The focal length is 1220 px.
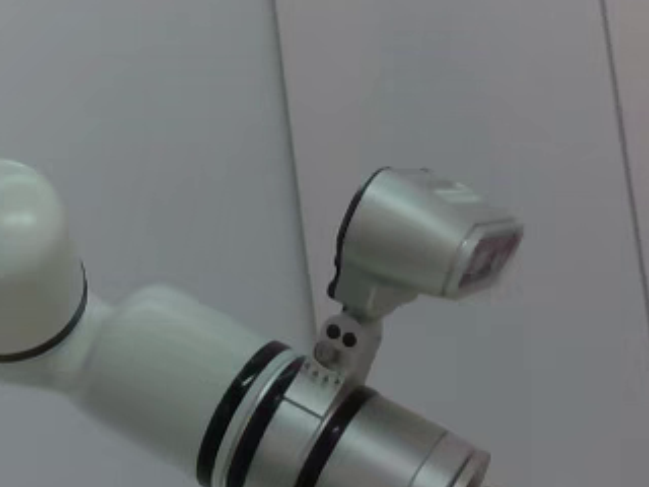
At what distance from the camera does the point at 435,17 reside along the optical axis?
0.91m

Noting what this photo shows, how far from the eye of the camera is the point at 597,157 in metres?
0.77

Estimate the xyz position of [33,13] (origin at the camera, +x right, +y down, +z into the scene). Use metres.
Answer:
(-0.237, -0.188, 0.990)

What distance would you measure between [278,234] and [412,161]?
19.1cm

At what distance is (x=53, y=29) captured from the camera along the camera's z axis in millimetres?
998

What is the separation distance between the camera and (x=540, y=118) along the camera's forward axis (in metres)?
0.81

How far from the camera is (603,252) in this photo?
2.538ft

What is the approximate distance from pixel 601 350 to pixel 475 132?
0.606 ft

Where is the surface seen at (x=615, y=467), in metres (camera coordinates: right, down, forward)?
(0.179, 0.139, 0.777)

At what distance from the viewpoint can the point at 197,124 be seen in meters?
1.06

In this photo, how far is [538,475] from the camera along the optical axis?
84.2cm

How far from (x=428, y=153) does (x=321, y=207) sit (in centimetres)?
16.8

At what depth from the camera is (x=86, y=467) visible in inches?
38.27

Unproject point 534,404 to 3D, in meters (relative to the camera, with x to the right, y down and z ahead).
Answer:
(0.141, 0.109, 0.839)

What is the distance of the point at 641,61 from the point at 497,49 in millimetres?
134

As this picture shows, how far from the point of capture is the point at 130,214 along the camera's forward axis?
3.338ft
